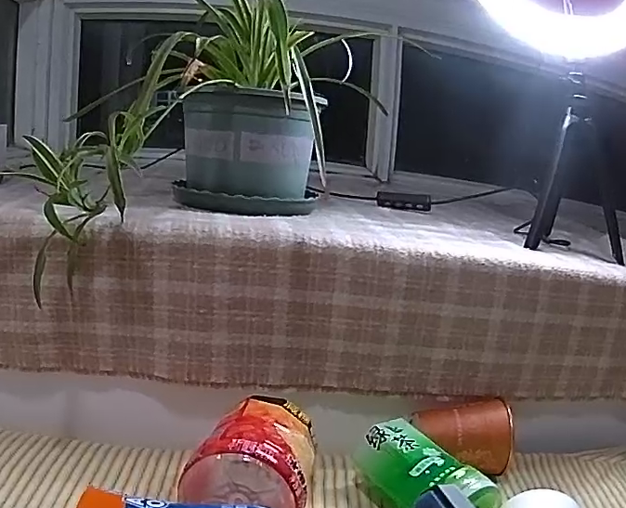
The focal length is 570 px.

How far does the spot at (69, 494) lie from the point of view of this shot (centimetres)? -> 37.5cm
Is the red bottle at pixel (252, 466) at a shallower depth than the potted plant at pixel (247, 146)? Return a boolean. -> true
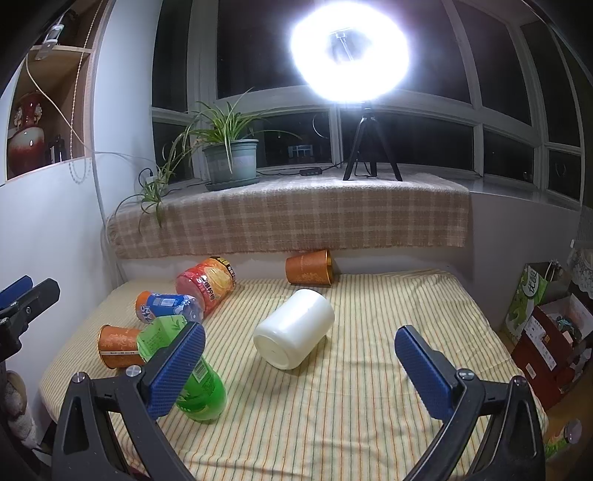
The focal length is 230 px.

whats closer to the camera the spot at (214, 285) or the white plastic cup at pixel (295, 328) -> the white plastic cup at pixel (295, 328)
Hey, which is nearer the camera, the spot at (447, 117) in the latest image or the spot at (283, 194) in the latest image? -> the spot at (283, 194) in the latest image
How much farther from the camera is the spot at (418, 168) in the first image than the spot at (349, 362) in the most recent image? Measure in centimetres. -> 100.3cm
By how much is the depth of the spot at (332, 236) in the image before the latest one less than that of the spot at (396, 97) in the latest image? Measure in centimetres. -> 42.1cm
